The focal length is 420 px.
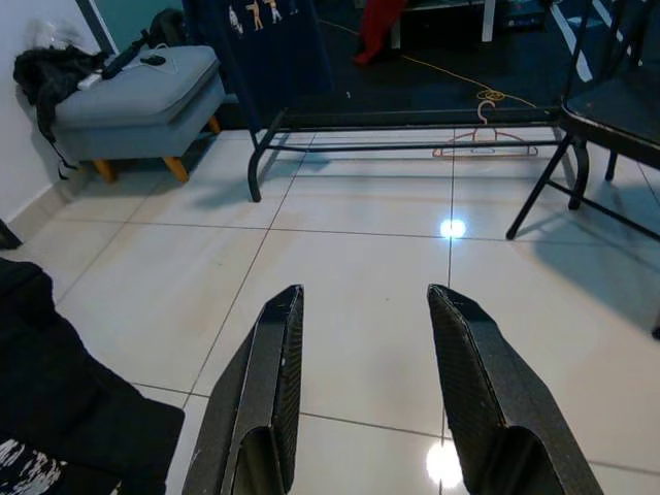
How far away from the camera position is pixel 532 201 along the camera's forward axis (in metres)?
1.039

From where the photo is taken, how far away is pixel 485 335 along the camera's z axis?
3.31 inches

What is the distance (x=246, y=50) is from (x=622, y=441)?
3.880ft

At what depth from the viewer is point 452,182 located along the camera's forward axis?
130.2 centimetres

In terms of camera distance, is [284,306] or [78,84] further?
[78,84]

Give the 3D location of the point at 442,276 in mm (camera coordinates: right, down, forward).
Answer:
(279, 83, 1042)

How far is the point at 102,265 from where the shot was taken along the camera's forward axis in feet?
4.137

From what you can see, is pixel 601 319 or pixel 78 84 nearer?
pixel 601 319

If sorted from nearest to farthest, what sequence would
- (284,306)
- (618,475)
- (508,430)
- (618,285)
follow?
(508,430)
(284,306)
(618,475)
(618,285)

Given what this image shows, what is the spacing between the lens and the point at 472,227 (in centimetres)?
115.0

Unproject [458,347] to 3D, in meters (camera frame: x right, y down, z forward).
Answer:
(0.027, 0.021, 0.087)

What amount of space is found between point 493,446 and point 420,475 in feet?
2.628

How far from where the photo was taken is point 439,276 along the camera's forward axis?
1043 millimetres

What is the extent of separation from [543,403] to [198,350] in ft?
3.327

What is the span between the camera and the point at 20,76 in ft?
4.331

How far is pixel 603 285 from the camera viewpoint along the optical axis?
96.1 cm

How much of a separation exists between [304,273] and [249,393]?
104.6cm

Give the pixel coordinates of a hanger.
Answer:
[485,139]
